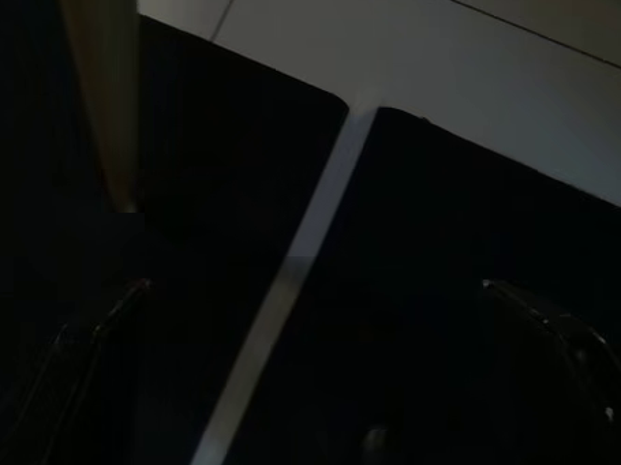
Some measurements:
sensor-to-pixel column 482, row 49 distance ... 69cm.
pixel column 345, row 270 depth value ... 63cm.
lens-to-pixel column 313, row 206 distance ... 63cm.
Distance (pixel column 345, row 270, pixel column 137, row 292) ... 54cm.
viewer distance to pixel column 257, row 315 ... 61cm.
